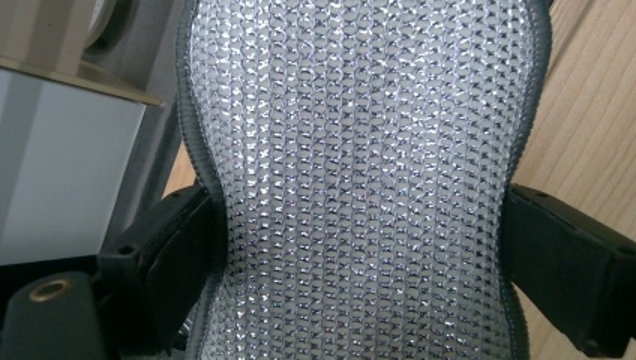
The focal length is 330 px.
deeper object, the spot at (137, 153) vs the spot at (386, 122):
spot at (137, 153)
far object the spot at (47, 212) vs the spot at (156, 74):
spot at (156, 74)
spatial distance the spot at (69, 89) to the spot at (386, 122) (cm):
136
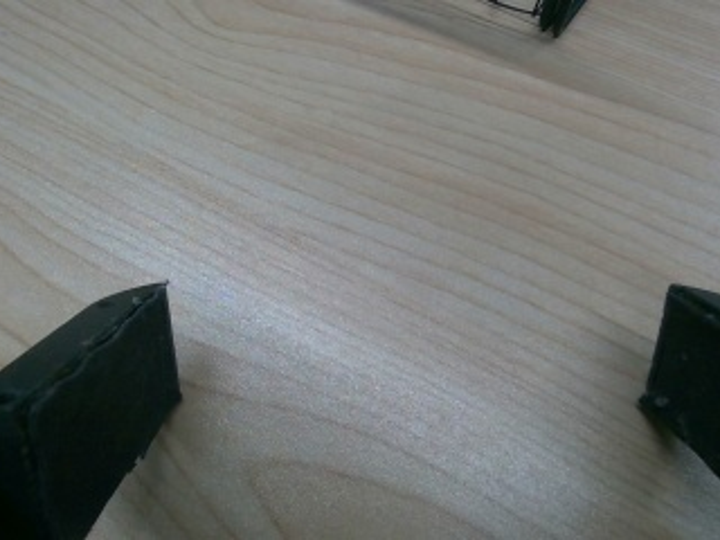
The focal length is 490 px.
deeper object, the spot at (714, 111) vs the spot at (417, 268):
spot at (714, 111)
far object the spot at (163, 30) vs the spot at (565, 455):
spot at (163, 30)
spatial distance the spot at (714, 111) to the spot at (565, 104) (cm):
4
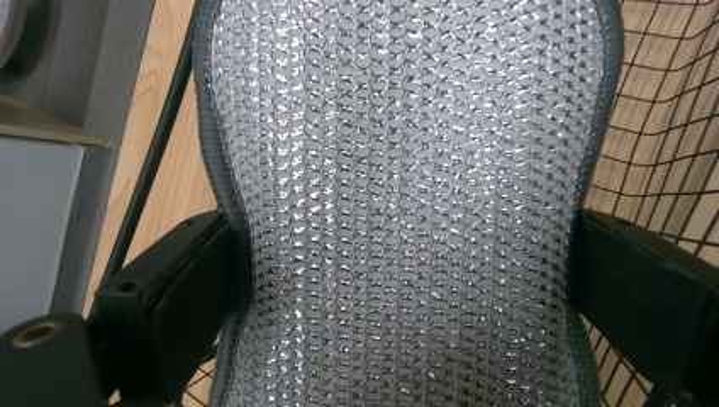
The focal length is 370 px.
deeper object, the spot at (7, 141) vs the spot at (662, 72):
spot at (7, 141)
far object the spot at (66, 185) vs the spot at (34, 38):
spot at (34, 38)
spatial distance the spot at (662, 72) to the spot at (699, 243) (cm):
7
